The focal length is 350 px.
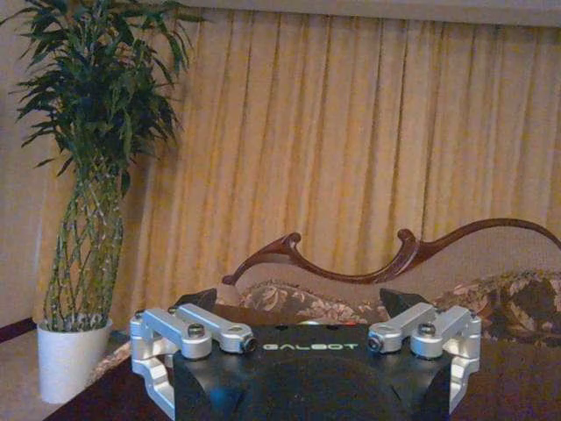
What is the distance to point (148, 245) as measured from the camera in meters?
2.314

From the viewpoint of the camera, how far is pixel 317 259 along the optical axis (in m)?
2.237

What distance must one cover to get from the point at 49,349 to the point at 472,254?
202.3 centimetres

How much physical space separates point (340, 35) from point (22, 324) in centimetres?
286.0

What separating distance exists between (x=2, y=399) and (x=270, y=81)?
2.243 meters

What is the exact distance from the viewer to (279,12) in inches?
90.63

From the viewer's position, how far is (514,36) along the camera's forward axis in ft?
7.249

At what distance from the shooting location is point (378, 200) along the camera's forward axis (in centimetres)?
219.4

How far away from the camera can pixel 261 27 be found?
231.5 cm

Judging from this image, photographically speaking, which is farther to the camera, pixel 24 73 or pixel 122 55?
pixel 24 73

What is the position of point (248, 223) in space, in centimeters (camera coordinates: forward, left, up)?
(230.3, 22.7, -5.7)

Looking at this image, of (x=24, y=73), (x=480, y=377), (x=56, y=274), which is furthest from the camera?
(x=24, y=73)

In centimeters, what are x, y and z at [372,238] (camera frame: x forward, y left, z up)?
(219.0, -56.8, -14.9)

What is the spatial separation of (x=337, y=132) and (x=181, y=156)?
1.047 meters

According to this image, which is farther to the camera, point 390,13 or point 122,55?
point 390,13

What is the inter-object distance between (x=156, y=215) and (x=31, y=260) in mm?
914

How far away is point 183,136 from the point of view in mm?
2330

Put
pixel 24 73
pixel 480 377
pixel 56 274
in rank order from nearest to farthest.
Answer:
pixel 480 377 < pixel 56 274 < pixel 24 73

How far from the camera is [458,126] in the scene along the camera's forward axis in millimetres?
2218

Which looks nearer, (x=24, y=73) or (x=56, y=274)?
(x=56, y=274)

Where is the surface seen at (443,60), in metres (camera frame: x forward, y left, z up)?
(2.237, -1.053, 1.009)

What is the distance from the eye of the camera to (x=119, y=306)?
7.543ft

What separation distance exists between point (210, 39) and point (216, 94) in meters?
0.381
